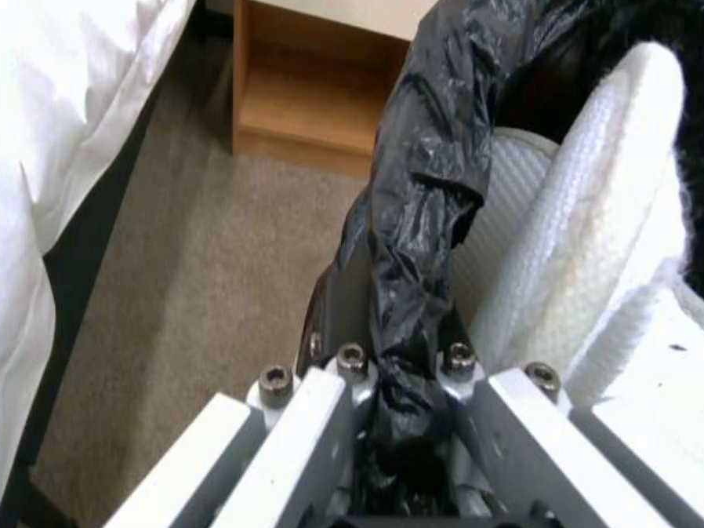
pixel (x=230, y=122) vs pixel (x=168, y=295) closest - Pixel (x=168, y=295).
d(pixel (x=168, y=227), pixel (x=150, y=424)) - 29.4 centimetres.
d_depth(pixel (x=277, y=272), pixel (x=150, y=424)) - 18.9 centimetres.
camera depth of pixel (x=198, y=377) - 61.3 centimetres.
distance from camera to pixel (x=141, y=274) - 67.0 centimetres.
pixel (x=168, y=227) observed depth - 73.1 centimetres.
spatial distance pixel (x=141, y=274) to pixel (x=168, y=295) - 5.6 centimetres.
